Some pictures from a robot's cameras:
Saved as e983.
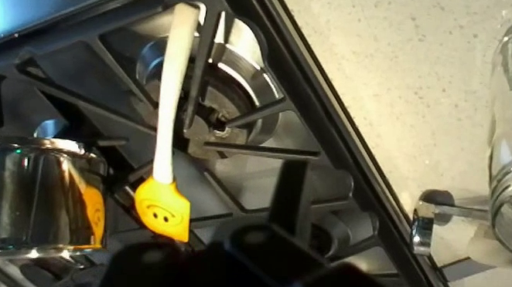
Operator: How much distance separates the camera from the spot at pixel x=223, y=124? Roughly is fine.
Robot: 61 cm
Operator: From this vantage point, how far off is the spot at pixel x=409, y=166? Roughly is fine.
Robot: 55 cm
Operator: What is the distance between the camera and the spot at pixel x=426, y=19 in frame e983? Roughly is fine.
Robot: 43 cm
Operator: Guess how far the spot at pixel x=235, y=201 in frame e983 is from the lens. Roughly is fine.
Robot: 62 cm
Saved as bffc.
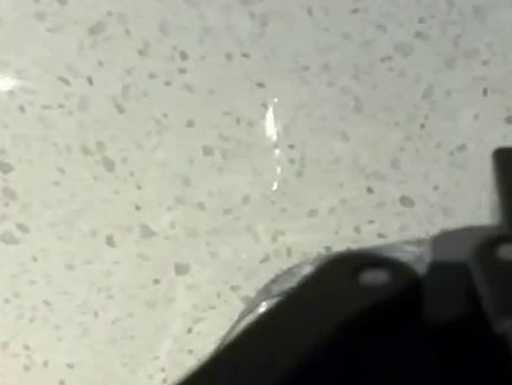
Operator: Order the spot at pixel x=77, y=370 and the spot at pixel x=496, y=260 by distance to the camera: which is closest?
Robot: The spot at pixel x=496, y=260
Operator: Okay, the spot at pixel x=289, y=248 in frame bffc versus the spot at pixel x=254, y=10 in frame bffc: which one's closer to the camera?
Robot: The spot at pixel x=254, y=10 in frame bffc
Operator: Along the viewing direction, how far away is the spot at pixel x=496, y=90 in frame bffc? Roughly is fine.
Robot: 23 cm
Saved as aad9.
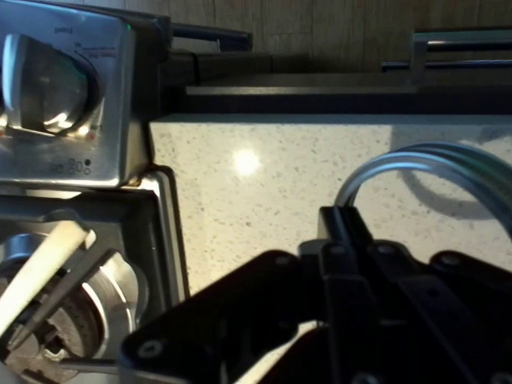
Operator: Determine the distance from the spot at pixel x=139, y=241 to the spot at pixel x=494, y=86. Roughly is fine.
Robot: 24 cm
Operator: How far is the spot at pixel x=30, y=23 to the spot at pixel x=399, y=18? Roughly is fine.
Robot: 102 cm
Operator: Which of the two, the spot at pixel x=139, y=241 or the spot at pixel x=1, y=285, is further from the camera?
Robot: The spot at pixel x=1, y=285
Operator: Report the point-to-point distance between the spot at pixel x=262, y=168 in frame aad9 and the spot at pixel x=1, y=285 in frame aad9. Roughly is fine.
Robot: 22 cm
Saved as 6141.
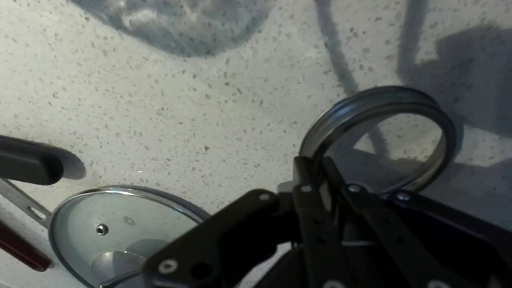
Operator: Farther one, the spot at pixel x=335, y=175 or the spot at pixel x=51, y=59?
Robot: The spot at pixel x=51, y=59
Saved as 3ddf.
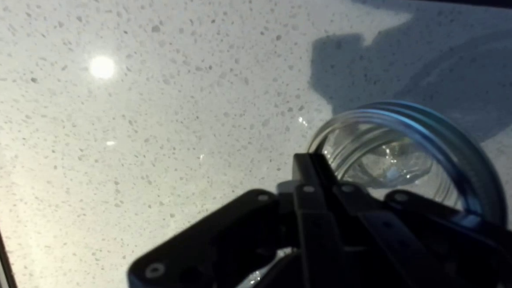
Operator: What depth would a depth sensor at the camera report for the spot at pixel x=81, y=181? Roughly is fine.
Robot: 24 cm
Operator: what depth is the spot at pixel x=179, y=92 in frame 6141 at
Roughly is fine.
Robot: 19 cm
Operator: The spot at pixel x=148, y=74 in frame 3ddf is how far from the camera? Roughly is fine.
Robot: 21 cm
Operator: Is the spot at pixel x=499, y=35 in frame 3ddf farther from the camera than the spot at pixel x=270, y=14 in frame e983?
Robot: No
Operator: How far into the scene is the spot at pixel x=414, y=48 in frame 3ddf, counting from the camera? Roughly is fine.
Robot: 22 cm
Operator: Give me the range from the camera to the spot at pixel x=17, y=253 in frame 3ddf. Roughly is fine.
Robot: 27 cm
